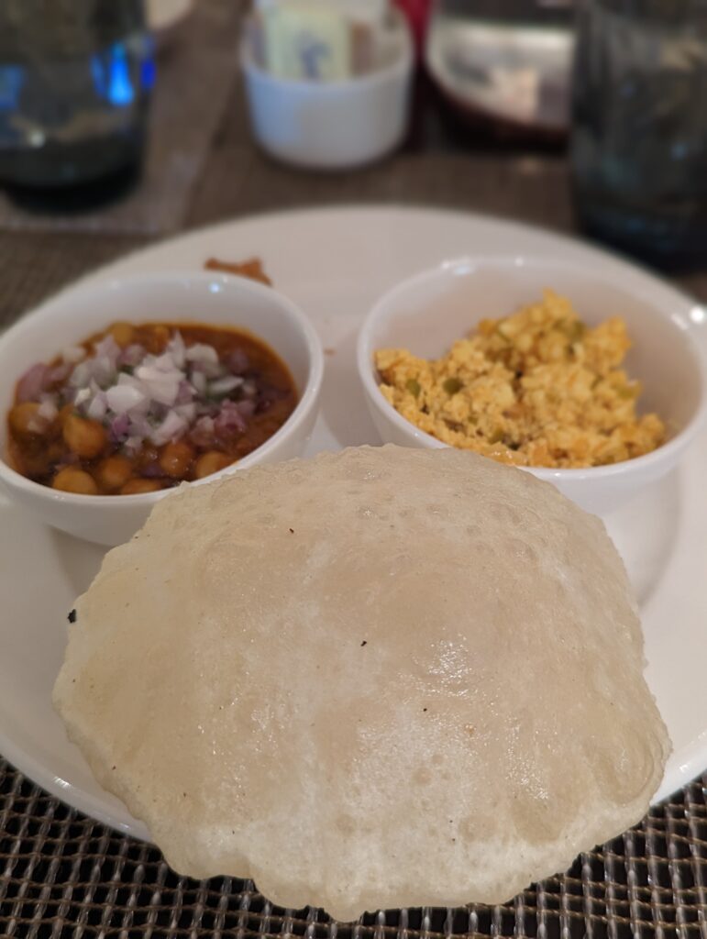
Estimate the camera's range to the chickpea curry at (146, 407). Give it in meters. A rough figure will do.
The camera is 0.39 meters from the chickpea curry at (146, 407).
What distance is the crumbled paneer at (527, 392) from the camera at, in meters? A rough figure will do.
It's roughly 0.40 meters from the lens.
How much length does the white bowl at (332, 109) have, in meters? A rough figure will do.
It measures roughly 0.07 meters.
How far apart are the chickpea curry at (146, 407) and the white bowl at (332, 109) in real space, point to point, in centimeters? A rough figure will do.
Close to 23 centimeters.
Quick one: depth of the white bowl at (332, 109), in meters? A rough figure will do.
It's 0.57 meters away.
